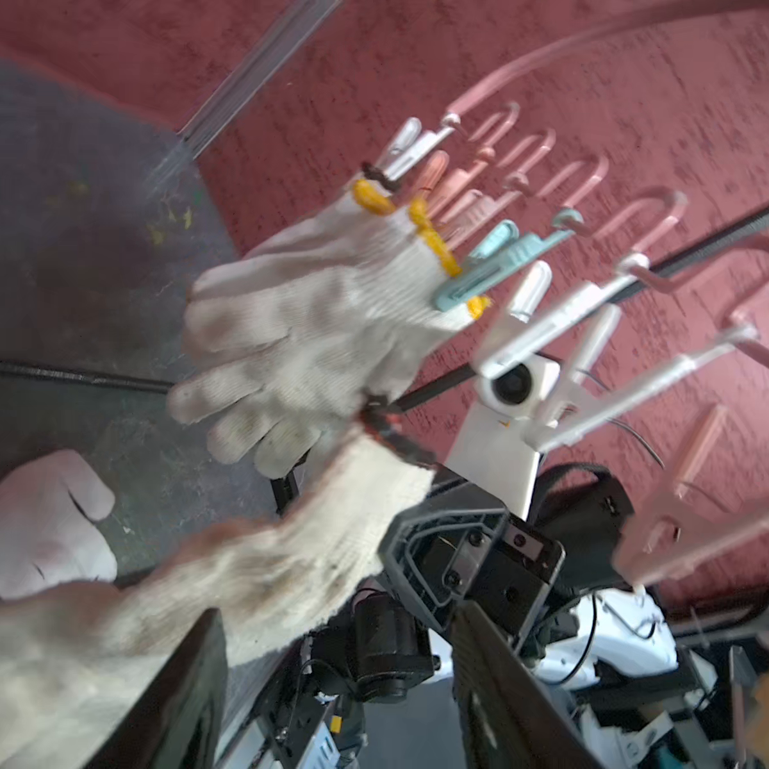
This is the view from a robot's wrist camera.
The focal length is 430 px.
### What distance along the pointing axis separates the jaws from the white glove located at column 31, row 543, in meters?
0.162

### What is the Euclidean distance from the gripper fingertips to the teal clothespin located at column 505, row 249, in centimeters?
19.2

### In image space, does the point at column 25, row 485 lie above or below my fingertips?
above

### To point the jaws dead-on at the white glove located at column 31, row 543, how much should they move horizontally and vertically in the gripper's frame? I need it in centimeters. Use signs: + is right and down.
(-21.9, 14.6)

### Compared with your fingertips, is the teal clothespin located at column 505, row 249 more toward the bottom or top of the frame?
top

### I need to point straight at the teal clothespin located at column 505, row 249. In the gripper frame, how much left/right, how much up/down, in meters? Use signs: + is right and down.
(0.085, -0.044)

